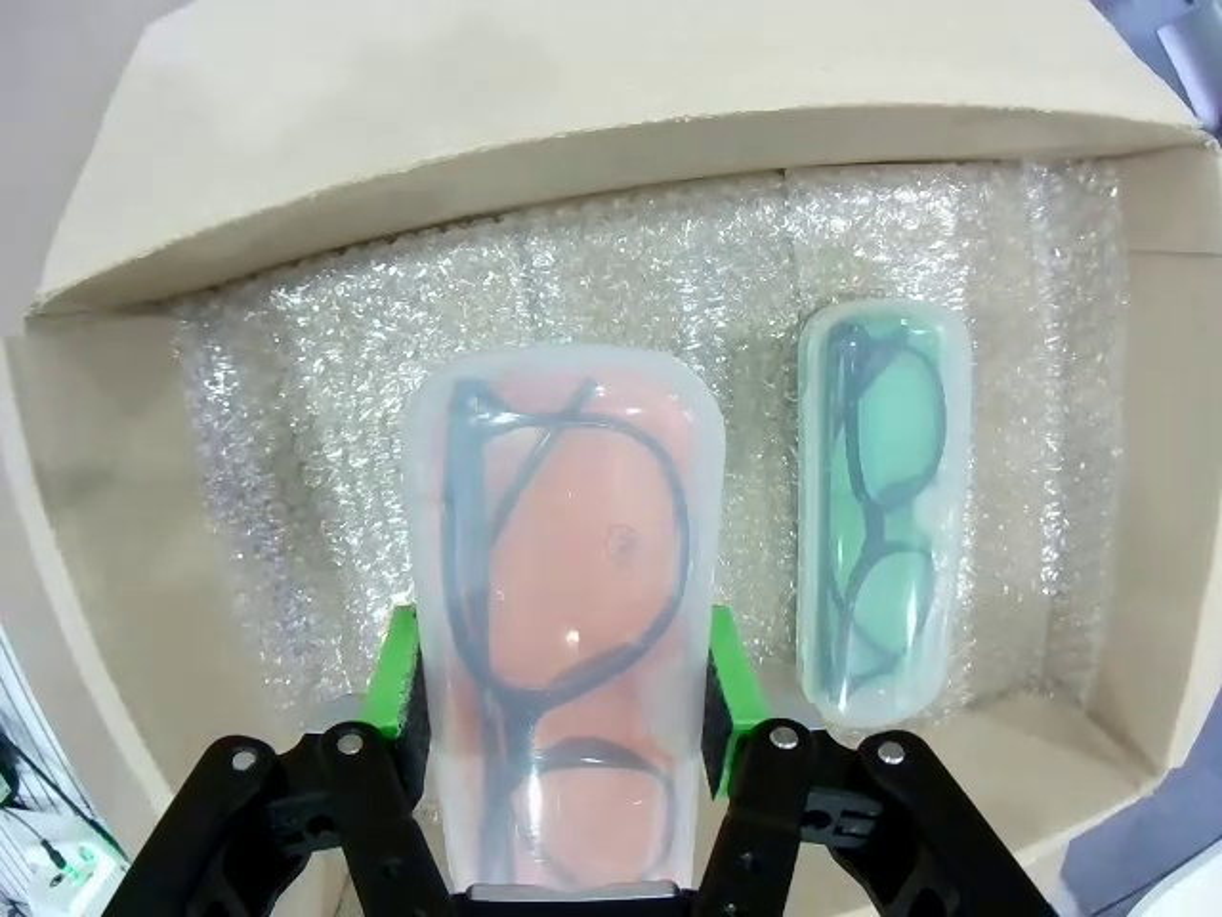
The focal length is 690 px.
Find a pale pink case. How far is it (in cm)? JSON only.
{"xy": [564, 554], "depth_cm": 12.7}
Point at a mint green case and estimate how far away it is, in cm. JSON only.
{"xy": [883, 509], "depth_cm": 22.8}
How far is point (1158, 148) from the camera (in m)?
0.164
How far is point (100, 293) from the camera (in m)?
0.153
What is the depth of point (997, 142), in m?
0.181
